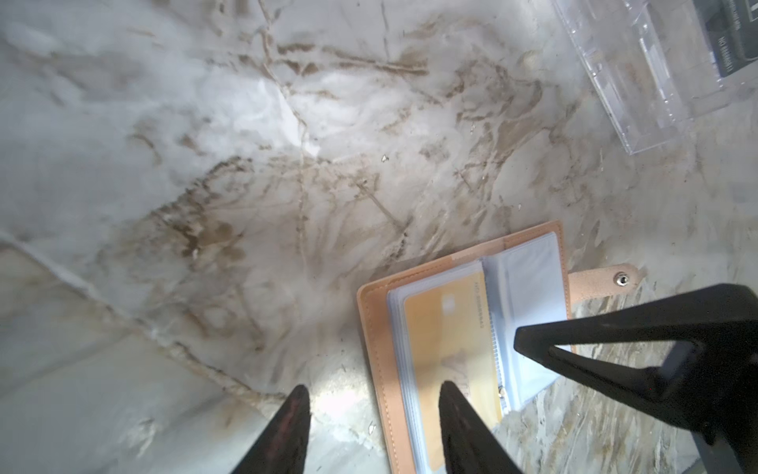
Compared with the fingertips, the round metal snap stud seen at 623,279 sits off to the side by 18.1 centimetres to the right.
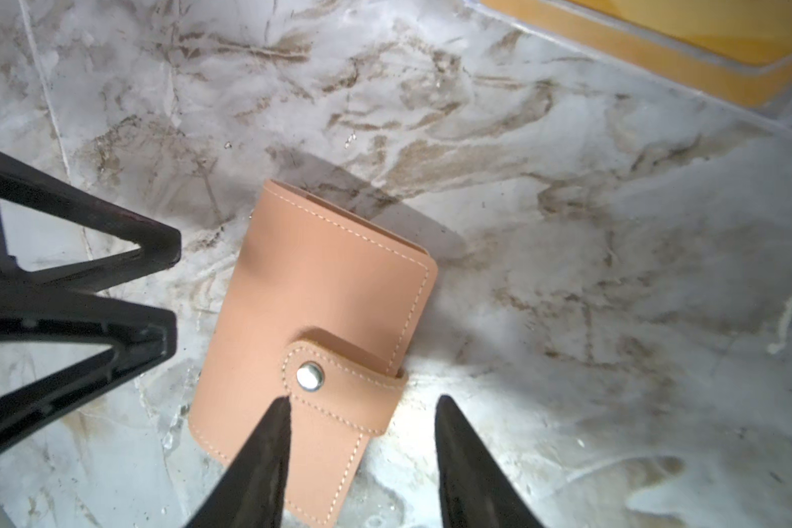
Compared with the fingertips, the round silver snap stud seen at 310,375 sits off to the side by 1.9 centimetres to the left.
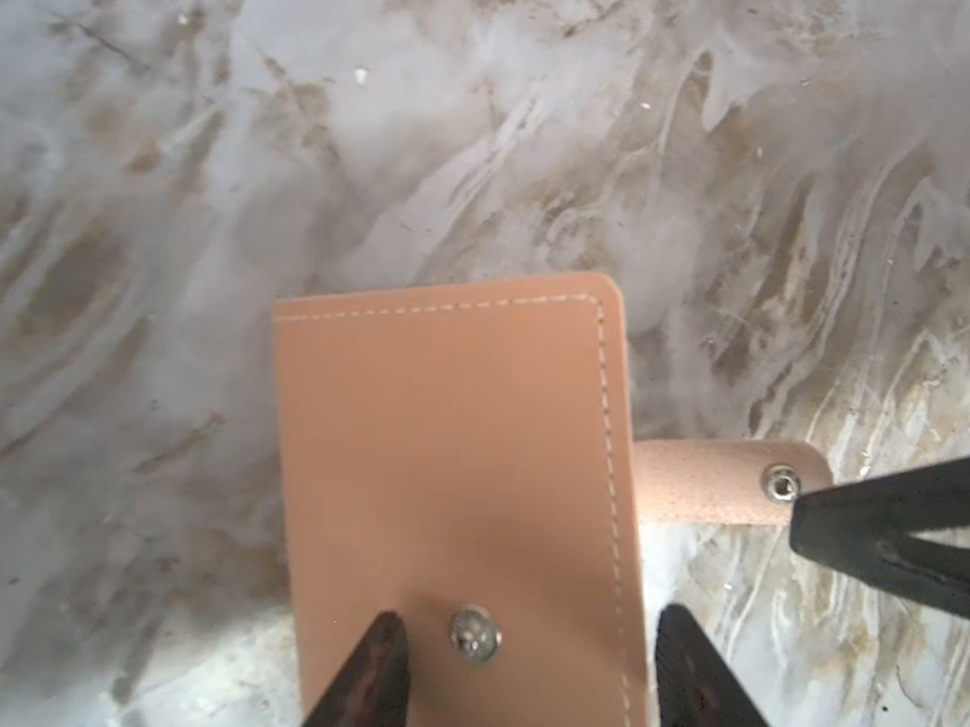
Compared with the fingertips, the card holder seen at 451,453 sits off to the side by 1.3 centimetres to the left.
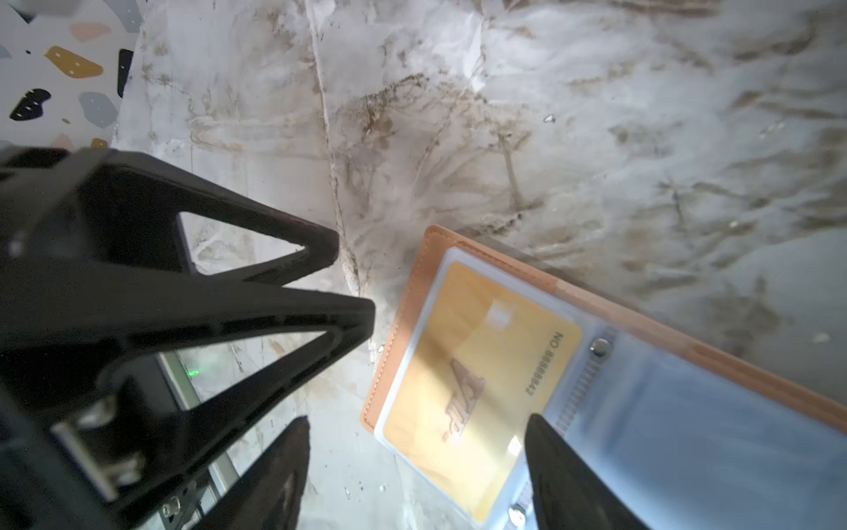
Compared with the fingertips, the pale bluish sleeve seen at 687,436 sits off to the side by 8.8 centimetres to the right.
